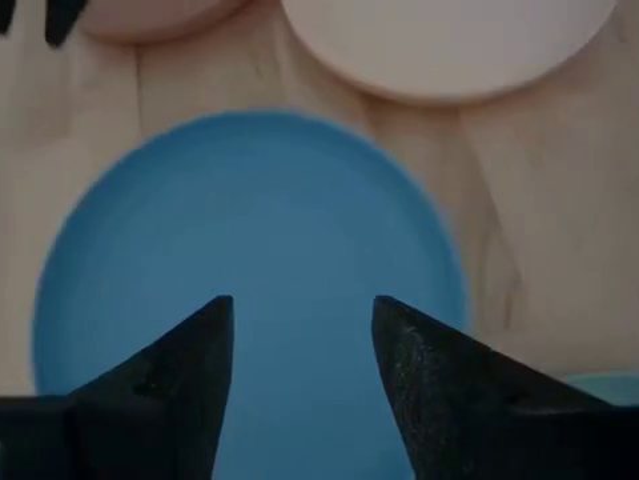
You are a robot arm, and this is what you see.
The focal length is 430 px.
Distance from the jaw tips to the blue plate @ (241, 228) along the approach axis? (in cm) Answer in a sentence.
Ignoring sideways offset, the blue plate @ (241, 228) is ahead of the fingertips along the tool axis by 12.1 cm.
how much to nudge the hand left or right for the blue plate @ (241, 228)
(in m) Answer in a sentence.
The lateral move that lines the hand up with the blue plate @ (241, 228) is 0.027 m to the left.
